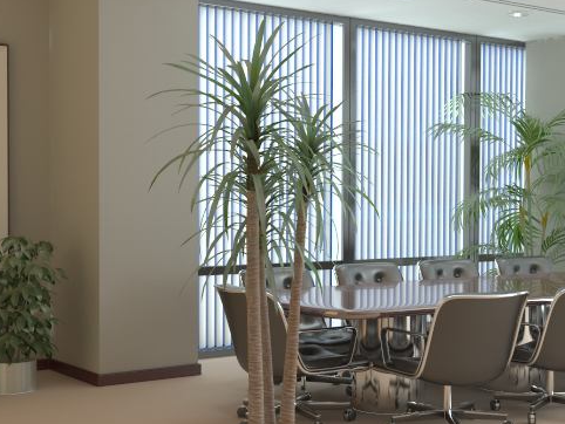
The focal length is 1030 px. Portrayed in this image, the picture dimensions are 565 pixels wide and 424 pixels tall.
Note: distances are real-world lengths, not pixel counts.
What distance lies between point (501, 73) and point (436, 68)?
38.0 inches

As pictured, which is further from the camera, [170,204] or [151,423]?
[170,204]

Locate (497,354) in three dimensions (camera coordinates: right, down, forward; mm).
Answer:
(1225, 813, 5793)

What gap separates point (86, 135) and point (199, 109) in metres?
1.35

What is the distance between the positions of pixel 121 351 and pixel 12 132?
1921 mm

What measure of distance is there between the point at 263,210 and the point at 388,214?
664cm

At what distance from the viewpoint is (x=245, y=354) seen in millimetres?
6123

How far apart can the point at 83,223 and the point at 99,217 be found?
0.90 feet

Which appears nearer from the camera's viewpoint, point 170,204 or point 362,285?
point 362,285

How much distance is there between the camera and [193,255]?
8020mm

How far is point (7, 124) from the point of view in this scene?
8.14 meters

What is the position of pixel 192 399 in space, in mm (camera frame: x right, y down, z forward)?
(-599, 1273, 7076)

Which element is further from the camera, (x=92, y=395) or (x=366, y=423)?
(x=92, y=395)

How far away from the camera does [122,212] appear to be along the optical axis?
7695 millimetres

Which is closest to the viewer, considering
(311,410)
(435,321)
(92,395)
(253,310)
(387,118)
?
(253,310)

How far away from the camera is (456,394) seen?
7.15 m

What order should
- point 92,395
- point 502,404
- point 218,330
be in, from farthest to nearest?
point 218,330 > point 92,395 > point 502,404

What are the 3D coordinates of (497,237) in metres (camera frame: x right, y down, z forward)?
(2.11, 0.25, 9.97)

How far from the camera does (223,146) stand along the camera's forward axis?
29.8 feet

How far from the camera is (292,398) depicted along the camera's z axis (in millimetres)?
4001

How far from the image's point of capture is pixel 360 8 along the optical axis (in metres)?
9.16

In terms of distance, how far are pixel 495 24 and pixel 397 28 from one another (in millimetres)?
934

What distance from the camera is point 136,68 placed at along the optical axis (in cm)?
774
